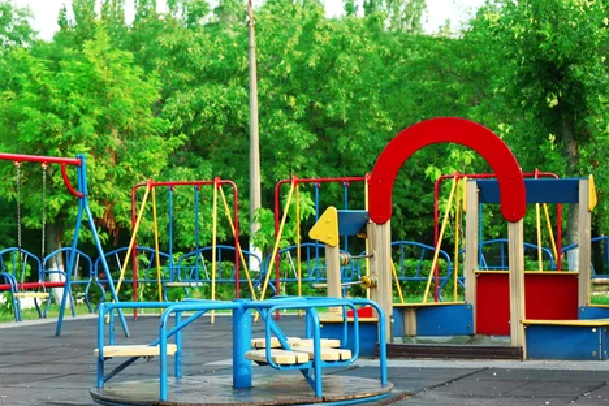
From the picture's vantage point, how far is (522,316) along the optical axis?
39.2 feet

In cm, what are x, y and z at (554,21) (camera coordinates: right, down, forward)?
(499, -362, 2449)

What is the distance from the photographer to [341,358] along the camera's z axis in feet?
26.9

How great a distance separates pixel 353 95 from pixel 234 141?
438cm

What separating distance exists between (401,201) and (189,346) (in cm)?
2775

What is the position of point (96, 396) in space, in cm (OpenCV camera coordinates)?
(-139, 130, 819)

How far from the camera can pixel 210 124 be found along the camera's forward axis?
135 feet

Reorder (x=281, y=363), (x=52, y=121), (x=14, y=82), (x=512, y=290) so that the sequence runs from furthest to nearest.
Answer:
(x=14, y=82) > (x=52, y=121) > (x=512, y=290) > (x=281, y=363)

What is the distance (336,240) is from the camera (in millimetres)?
12790

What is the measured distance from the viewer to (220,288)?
25.8 m

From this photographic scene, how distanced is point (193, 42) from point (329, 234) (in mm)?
30018

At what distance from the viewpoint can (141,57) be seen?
1885 inches

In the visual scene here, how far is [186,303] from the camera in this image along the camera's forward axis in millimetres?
8190

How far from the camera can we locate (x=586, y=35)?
23969 mm

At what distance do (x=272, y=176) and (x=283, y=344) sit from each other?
33367 millimetres

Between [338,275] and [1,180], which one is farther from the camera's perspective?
[1,180]

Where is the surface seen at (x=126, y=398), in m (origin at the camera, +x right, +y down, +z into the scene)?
(-1.16, 1.28, 7.98)

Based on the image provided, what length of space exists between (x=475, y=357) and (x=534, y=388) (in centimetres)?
235

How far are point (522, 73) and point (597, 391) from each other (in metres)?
16.5

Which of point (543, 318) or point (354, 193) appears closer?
point (543, 318)

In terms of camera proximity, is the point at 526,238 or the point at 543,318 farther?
the point at 526,238

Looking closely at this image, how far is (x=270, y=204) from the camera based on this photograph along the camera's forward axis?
152ft

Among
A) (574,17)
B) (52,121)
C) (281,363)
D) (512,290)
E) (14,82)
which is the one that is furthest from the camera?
(14,82)
